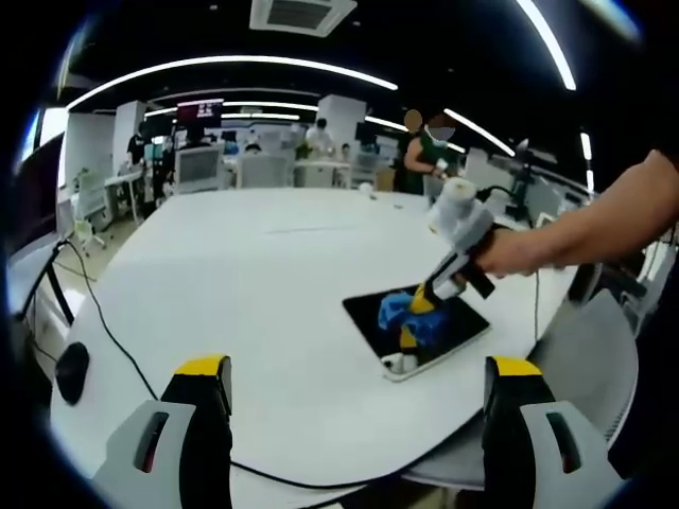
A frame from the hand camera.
Find how much deeper the spot at 491,141 is than the spot at 485,183 in this image.
a: 6672 millimetres b: 3253 millimetres
-> b: 3253 millimetres
does the spot at 340,433 sit closer to the lens than the spot at 336,239 does
a: Yes b: No
-> a: Yes
From the viewpoint of this shot, is the spot at 349,436 under 270 millimetres away?
a: No b: Yes
-> b: Yes
What is the distance between the camera and the spot at 341,139?
a: 2621 millimetres b: 5121 millimetres
-> b: 5121 millimetres
How far from the spot at 491,141 is the spot at 340,433?
a: 6624 millimetres b: 24519 millimetres c: 12744 millimetres
-> a: 6624 millimetres
Estimate the distance that separates the spot at 341,139 and the spot at 297,220.
a: 21086 millimetres b: 8394 millimetres c: 5297 millimetres d: 13304 millimetres
-> c: 5297 millimetres
Say how far the spot at 349,436 is from the spot at 485,183.
a: 1608 millimetres b: 1025 millimetres c: 2522 millimetres
-> a: 1608 millimetres
How far does the spot at 297,220 lie from the point of view of this shot?
a: 688 millimetres b: 66 millimetres c: 144 millimetres d: 314 millimetres
-> a: 688 millimetres
